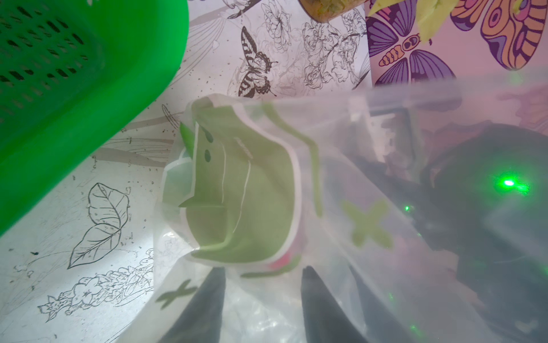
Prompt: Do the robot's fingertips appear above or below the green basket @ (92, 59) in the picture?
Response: In the picture, the robot's fingertips are below the green basket @ (92, 59).

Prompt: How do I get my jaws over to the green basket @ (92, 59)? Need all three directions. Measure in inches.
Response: Head 5.5 inches left, 3.6 inches up and 4.5 inches forward.

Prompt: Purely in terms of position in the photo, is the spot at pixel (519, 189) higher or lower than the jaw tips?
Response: In the photo, the spot at pixel (519, 189) appears higher than the jaw tips.

